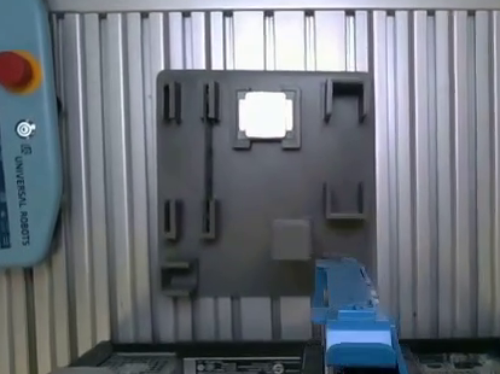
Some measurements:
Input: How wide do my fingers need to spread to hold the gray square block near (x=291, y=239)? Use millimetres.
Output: Roughly 26 mm
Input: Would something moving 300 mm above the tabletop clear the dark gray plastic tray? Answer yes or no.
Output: Yes
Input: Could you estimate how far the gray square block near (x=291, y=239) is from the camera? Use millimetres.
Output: Roughly 326 mm
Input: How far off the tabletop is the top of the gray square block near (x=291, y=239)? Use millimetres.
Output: Roughly 139 mm
